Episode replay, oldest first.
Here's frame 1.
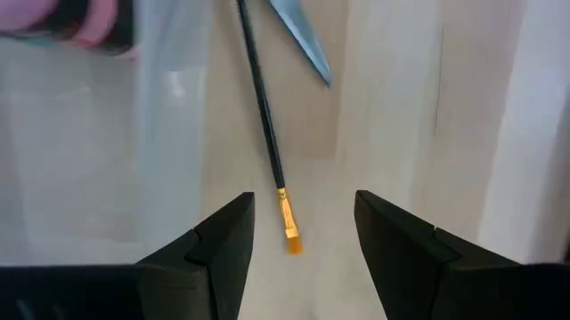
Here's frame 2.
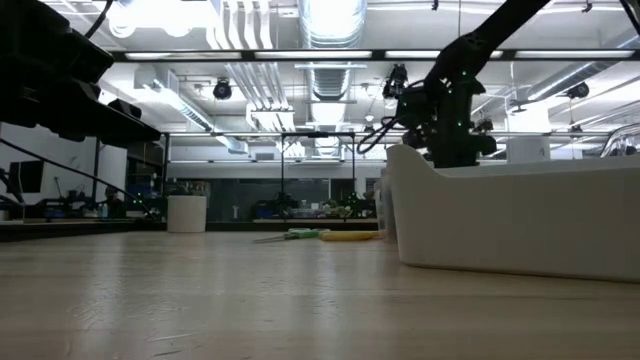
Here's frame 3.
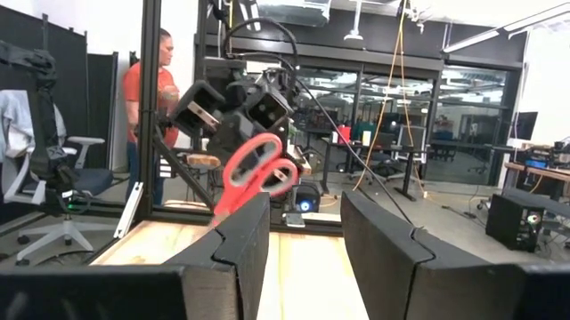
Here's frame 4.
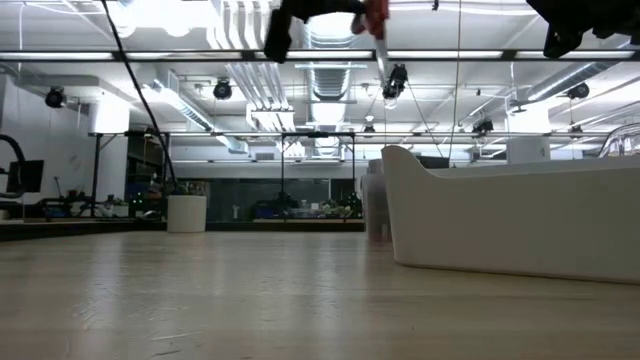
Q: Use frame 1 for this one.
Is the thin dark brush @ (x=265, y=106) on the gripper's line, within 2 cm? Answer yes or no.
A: No.
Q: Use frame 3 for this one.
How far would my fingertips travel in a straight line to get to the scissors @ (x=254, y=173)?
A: Approx. 19 cm.
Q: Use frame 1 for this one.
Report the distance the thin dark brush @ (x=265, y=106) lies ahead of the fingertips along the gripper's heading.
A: Approx. 6 cm.
